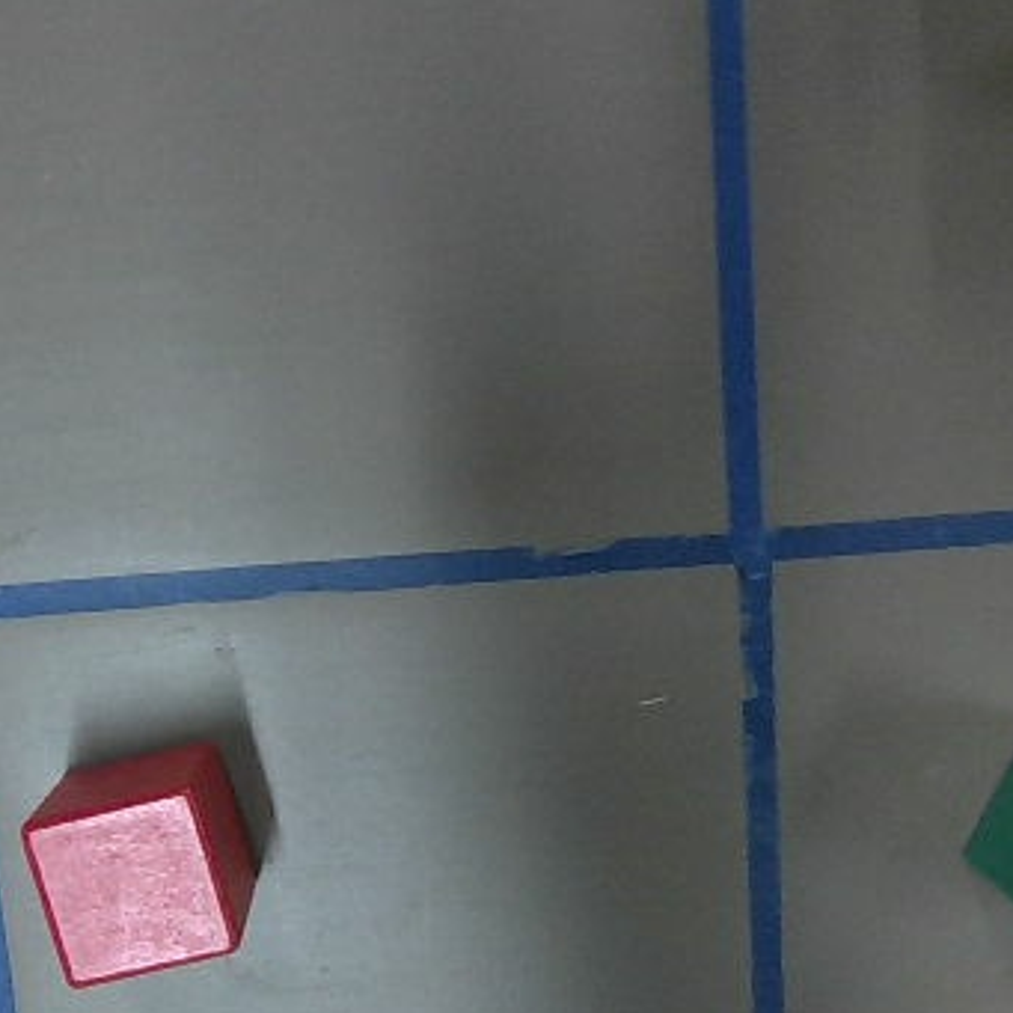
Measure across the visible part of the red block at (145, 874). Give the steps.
True size ≈ 6.1 cm
Edge pixels: (117, 761), (168, 966)
Size in pixels = √((168 − 117)² + (966 − 761)²) = 211 px
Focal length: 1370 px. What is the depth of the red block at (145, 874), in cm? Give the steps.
Depth = focal length × true size / size in pixels = 1370 × 6.1 / 211 = 39.6 cm
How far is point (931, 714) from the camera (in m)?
0.402
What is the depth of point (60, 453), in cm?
38.4
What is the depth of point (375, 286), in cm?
37.5
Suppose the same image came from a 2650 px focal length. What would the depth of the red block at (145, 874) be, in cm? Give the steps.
Depth = focal length × true size / size in pixels = 2650 × 6.1 / 211 = 76.6 cm
